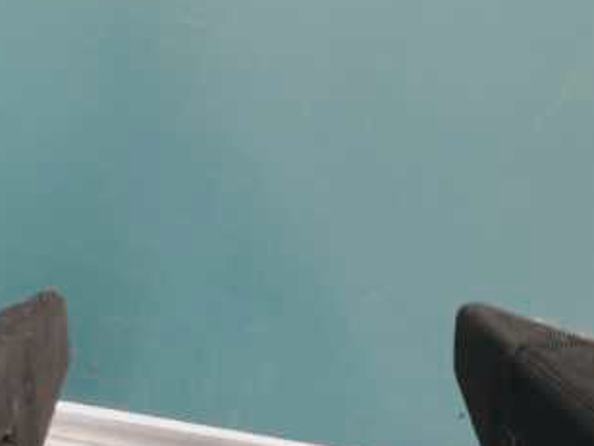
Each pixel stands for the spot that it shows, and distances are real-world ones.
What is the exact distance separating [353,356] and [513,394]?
0.364 ft

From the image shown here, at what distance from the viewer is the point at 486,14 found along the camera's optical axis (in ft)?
0.916

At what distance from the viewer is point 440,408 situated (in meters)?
0.244

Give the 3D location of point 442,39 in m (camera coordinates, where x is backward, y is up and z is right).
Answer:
(-0.276, 0.041, 0.032)

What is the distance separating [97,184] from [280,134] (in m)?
0.041

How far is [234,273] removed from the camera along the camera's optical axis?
0.252 metres

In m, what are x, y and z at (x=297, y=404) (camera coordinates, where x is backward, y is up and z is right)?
(-0.242, -0.036, 0.000)

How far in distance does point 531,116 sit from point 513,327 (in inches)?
5.19

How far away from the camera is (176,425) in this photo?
0.210 meters

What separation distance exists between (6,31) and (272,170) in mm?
67

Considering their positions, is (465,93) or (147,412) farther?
(465,93)

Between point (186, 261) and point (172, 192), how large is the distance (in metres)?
0.016

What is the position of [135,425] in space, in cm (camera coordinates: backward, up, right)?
(-20.9, -3.5, -2.8)

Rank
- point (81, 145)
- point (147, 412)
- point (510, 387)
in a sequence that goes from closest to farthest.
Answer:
point (510, 387) < point (147, 412) < point (81, 145)

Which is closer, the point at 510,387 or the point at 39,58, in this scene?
the point at 510,387

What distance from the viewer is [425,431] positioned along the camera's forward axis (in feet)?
0.795

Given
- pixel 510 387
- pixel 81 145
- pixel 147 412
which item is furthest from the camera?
pixel 81 145

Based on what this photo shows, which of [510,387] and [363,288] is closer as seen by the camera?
[510,387]

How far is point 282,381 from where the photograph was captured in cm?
24.4

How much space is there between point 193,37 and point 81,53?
25 millimetres

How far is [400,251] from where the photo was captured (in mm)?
256

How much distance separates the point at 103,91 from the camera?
265mm

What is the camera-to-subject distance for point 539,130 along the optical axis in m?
0.269
